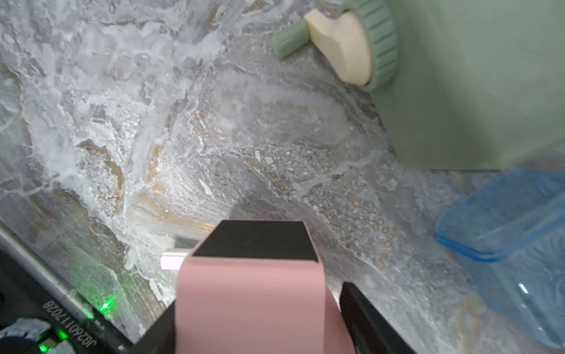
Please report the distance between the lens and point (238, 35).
4.8 inches
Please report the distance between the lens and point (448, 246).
4.4 inches
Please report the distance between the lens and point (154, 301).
5.2 inches
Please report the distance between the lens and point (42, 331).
4.9 inches
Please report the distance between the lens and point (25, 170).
5.4 inches
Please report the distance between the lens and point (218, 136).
4.9 inches
